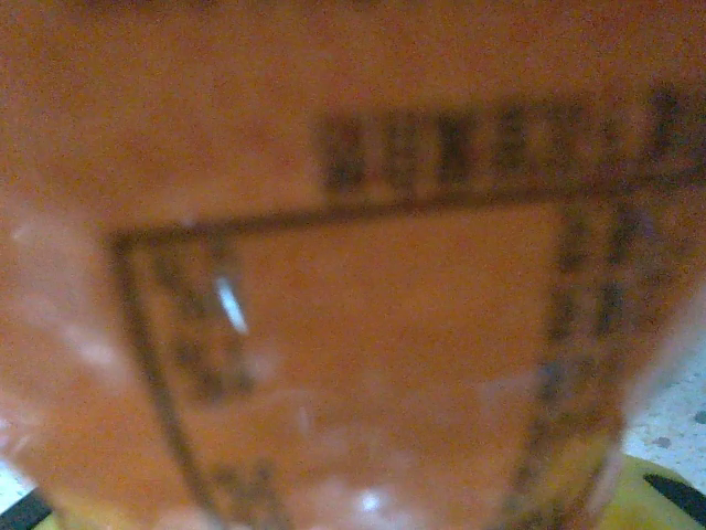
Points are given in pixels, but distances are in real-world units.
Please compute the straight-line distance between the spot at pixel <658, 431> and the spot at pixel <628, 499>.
about 1.9 inches
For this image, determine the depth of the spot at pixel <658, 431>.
about 3.7 inches
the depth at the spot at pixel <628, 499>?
about 2.2 inches
